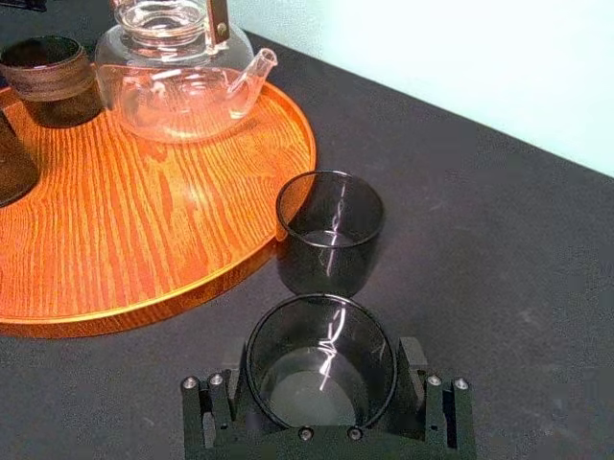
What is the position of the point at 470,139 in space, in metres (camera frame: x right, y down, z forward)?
(0.159, -0.095, 0.371)

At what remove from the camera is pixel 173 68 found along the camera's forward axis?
0.299 meters

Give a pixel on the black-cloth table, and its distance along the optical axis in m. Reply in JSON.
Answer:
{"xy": [499, 249], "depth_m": 0.278}

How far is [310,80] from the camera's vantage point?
442 mm

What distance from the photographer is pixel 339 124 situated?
15.05 inches

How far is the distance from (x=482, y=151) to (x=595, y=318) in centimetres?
17.9

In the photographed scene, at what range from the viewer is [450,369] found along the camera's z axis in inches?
8.48

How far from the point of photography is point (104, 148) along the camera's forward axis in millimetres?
340

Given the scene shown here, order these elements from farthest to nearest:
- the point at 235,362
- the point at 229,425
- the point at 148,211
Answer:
the point at 148,211 → the point at 235,362 → the point at 229,425

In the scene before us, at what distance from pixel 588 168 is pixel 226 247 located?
0.337 metres

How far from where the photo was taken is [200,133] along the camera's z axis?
32.9 cm

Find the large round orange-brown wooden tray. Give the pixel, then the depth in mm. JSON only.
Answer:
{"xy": [145, 220], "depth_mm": 283}

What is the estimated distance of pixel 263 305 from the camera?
240mm

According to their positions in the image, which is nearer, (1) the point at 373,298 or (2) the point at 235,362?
(2) the point at 235,362

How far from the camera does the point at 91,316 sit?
209 mm

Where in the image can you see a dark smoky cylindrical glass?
(321, 387)

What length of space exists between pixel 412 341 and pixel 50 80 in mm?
359

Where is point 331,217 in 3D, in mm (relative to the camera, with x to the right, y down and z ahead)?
(16, -14, 274)

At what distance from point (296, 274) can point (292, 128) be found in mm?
186

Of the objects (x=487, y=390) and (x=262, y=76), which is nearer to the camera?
(x=487, y=390)
